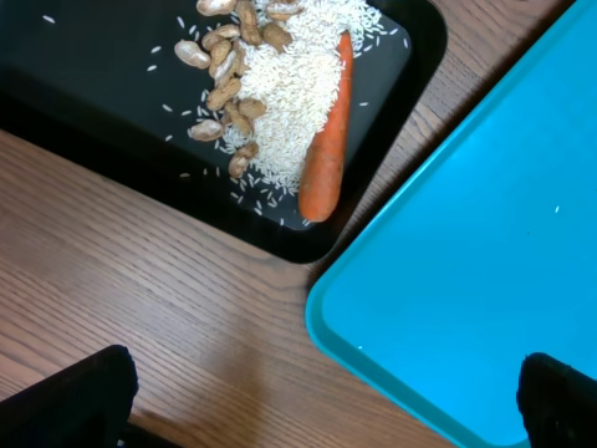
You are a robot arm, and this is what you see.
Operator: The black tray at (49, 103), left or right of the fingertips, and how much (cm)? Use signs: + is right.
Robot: -18.6
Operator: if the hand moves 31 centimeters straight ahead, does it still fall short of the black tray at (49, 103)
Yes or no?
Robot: No.
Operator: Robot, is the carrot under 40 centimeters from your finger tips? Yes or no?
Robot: Yes.
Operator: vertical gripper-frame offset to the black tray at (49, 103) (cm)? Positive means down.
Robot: -2.7
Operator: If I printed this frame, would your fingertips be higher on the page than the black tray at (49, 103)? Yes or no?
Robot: No.
